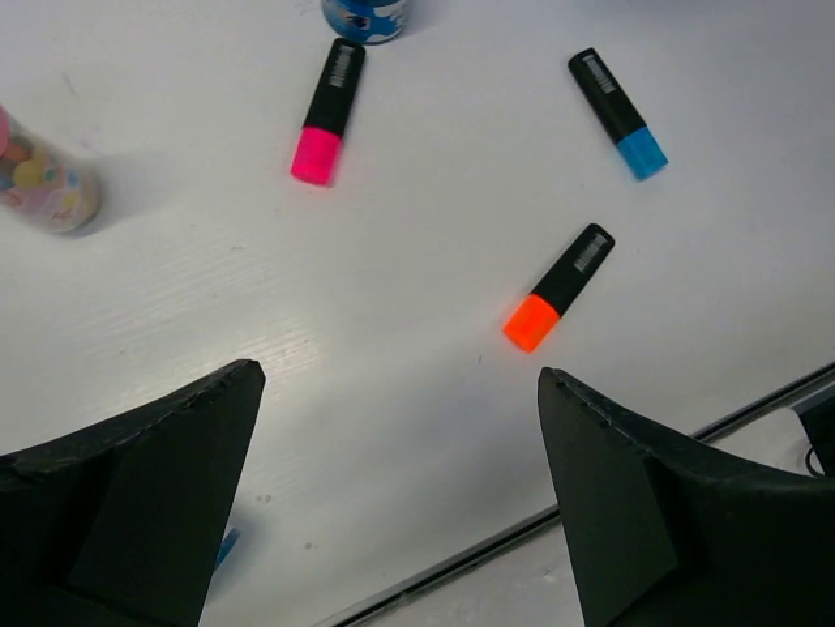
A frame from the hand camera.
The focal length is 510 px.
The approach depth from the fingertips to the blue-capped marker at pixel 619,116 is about 26.8 cm.
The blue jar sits 28.9 cm from the gripper's fingertips.
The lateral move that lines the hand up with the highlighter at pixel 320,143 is 5.9 cm to the left.
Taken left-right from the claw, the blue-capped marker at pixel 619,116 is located 15.1 cm to the right.
